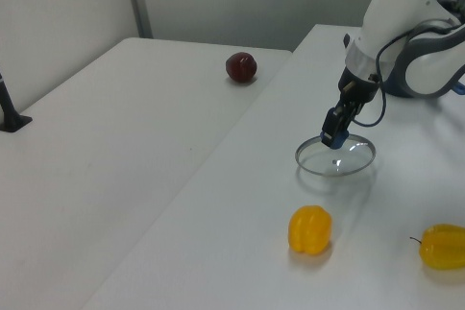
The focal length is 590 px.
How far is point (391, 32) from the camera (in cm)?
98.1
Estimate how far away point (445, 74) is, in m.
0.911
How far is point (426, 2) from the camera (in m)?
0.957
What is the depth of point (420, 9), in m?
0.962
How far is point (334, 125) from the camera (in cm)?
110.8
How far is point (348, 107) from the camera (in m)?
1.108
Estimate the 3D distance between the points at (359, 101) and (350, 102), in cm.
1.8
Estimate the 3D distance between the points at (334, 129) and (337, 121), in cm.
2.3
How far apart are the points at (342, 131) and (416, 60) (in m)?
0.331
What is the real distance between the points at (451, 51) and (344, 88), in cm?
24.4
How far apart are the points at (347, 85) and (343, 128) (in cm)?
14.9
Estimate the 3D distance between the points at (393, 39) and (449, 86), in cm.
13.2
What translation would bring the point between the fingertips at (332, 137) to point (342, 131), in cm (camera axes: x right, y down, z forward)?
2.1, -1.5, 1.6
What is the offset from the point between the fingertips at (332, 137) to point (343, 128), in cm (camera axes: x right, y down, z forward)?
2.3, -2.1, 1.1
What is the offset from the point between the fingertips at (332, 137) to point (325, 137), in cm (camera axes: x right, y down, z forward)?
-1.9, 0.3, -4.2
